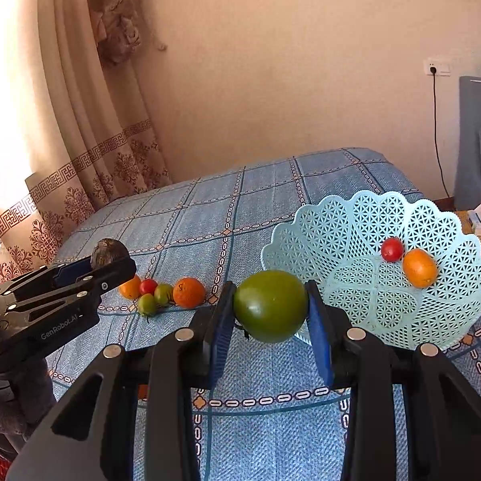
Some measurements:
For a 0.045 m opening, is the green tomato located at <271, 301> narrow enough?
yes
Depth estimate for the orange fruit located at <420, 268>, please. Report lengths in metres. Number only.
0.201
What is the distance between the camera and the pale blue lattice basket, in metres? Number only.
0.288
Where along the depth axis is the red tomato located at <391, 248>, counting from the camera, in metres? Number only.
0.247
